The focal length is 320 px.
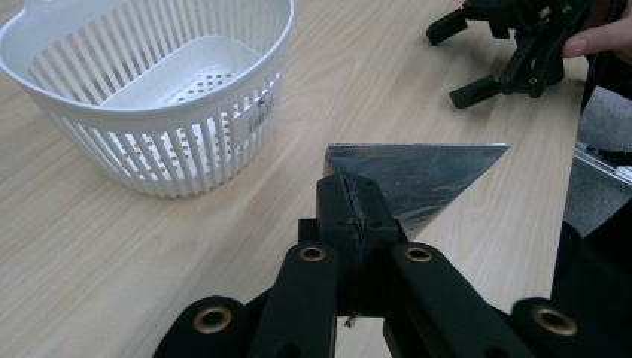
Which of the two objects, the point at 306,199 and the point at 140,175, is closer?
the point at 140,175

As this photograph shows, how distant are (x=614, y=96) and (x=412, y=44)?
1.594 m

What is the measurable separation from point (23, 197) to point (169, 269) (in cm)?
11.3

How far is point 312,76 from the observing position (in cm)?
31.5

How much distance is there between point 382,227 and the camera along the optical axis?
0.083 metres

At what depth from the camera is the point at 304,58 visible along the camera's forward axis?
1.072 feet

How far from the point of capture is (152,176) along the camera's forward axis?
0.198 metres

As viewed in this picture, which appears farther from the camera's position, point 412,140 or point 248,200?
point 412,140

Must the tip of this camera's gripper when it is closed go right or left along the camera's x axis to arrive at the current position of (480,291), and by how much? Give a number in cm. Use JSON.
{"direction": "right", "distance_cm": 10.8}

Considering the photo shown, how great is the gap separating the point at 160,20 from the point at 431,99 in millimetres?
249

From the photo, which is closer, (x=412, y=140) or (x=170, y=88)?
(x=170, y=88)

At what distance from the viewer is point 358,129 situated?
0.953 ft

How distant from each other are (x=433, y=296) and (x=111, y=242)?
0.217 metres

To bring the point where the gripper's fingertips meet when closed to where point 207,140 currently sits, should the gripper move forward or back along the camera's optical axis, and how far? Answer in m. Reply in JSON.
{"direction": "forward", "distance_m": 0.069}

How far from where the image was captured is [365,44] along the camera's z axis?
354 mm

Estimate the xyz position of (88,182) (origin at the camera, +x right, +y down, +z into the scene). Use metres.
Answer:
(-0.161, 0.002, 0.228)

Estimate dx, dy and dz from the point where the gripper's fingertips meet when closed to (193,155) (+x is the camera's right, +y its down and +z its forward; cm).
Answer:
(-8.1, -2.1, 7.3)

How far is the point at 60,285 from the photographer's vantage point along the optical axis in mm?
193

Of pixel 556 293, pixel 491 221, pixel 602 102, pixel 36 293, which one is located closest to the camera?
pixel 36 293

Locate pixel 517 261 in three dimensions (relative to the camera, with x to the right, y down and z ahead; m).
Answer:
(0.155, 0.063, 0.247)

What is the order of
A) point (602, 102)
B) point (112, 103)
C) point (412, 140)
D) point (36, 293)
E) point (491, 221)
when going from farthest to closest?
point (602, 102)
point (412, 140)
point (491, 221)
point (112, 103)
point (36, 293)

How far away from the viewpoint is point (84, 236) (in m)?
0.210

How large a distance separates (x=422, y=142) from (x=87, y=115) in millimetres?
251

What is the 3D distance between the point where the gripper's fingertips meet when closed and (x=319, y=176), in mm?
146

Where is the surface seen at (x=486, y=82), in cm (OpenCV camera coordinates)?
(15.3, -8.7, 29.0)

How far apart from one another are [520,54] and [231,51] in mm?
254

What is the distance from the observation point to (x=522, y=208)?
0.897 feet
